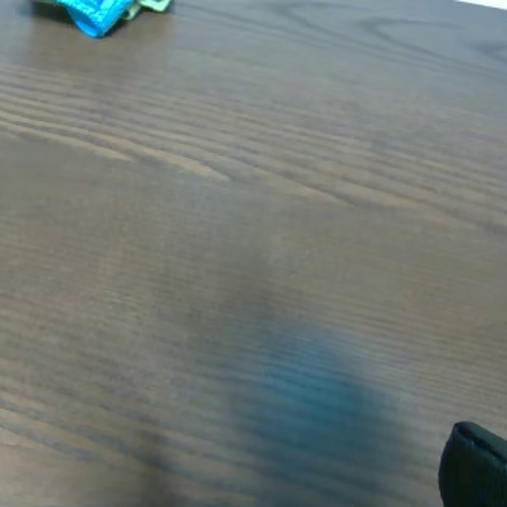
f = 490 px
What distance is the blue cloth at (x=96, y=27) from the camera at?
377 mm
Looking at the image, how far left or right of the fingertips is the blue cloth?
left by 90 mm
